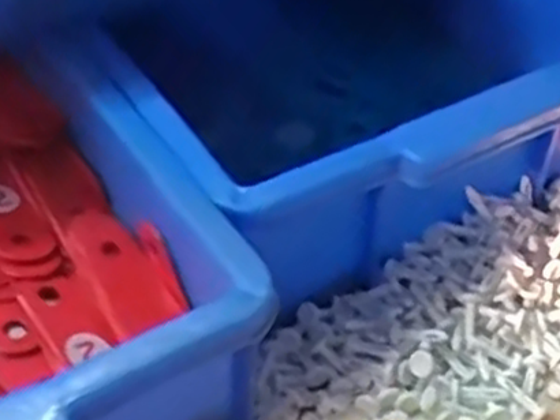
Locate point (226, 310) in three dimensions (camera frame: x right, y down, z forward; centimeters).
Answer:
(-1.7, 3.1, 28.9)

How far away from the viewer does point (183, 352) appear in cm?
28.3

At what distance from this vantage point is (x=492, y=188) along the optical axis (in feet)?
1.450

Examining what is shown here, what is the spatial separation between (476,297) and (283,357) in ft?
0.285

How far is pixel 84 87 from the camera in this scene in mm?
371

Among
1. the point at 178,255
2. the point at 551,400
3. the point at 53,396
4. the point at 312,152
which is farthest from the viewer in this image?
the point at 312,152

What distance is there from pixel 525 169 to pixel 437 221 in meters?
0.056

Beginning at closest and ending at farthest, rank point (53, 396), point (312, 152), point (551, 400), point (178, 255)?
point (53, 396) → point (178, 255) → point (551, 400) → point (312, 152)

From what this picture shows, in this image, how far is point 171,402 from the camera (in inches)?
12.36

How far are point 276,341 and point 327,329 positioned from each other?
23 millimetres

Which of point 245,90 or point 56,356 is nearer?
point 56,356

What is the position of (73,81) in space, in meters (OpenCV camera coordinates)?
(-0.083, -0.052, 0.376)

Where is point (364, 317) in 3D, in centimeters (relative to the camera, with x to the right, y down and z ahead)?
(3.7, 4.7, 40.4)

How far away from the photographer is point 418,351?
0.381 m

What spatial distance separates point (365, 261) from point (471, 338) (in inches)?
2.24

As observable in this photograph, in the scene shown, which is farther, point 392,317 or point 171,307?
point 392,317

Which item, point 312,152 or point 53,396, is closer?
point 53,396

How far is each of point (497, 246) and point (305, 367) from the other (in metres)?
0.102

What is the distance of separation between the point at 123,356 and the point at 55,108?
0.588 feet

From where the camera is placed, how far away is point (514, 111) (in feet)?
1.280

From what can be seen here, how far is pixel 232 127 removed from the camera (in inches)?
19.67

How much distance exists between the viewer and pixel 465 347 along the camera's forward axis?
0.389 m

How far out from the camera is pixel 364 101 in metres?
0.497
